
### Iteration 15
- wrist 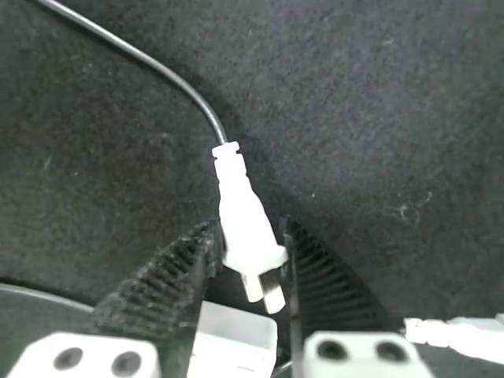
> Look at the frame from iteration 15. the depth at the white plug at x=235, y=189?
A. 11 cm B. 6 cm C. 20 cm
A

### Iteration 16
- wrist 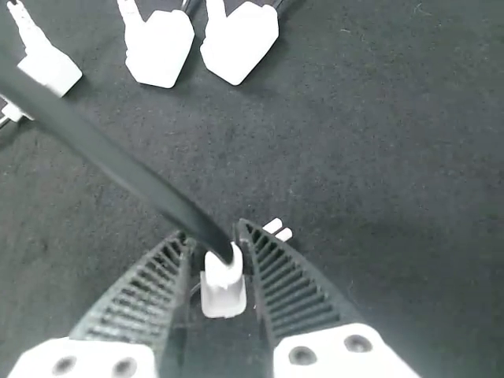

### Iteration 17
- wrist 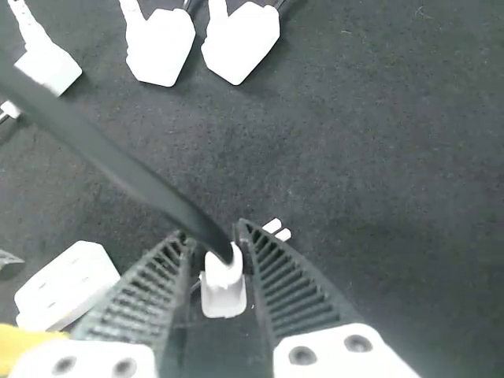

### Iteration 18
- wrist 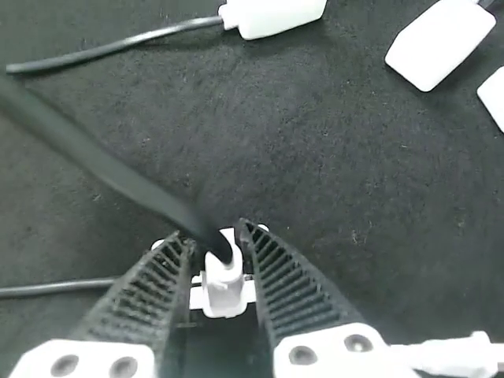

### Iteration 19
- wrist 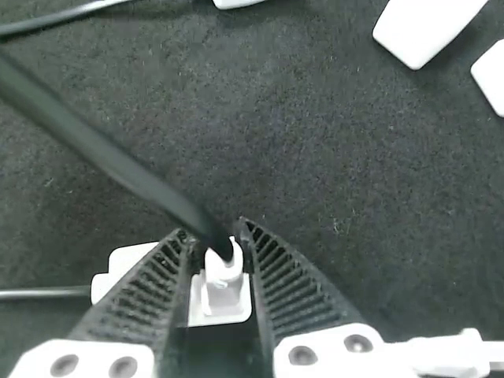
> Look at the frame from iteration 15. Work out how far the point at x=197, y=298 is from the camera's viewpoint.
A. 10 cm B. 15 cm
A

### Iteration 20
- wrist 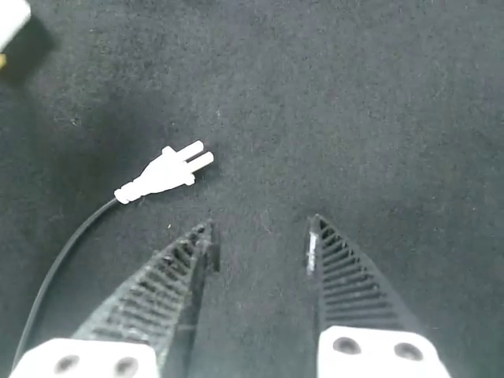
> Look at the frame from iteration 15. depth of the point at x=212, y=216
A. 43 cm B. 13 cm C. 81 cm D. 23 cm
B
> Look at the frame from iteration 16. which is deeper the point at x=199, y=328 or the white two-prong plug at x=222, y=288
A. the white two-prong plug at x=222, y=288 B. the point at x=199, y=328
B
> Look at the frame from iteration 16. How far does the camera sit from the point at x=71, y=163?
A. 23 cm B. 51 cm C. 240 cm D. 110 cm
A
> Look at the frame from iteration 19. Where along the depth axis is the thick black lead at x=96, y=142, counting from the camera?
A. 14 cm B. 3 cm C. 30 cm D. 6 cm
D
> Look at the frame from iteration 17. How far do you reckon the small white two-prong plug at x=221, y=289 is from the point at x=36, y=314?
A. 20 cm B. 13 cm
B
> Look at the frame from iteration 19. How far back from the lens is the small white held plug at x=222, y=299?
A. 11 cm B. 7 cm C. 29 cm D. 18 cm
A
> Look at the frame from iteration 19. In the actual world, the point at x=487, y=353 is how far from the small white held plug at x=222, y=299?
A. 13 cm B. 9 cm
B
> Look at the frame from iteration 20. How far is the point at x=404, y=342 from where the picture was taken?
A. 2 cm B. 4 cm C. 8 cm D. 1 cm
C
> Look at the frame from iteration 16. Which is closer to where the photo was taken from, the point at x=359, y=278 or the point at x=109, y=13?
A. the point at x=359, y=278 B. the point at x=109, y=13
A
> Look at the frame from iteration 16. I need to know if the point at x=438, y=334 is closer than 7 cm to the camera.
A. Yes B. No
B
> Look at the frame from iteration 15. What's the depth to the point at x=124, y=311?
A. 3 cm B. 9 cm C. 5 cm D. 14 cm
B
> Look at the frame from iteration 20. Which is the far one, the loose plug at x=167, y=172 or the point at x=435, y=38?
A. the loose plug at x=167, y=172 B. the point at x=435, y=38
B
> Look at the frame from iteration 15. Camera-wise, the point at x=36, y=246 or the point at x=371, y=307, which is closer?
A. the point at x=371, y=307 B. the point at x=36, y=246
A
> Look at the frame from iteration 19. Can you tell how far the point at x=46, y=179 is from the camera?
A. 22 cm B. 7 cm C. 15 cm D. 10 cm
C
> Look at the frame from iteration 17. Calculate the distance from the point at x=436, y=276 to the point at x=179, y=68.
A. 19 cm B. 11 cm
A
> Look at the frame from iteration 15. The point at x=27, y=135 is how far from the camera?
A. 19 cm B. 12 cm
B
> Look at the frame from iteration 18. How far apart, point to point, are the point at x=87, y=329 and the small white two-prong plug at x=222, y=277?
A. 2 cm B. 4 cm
B
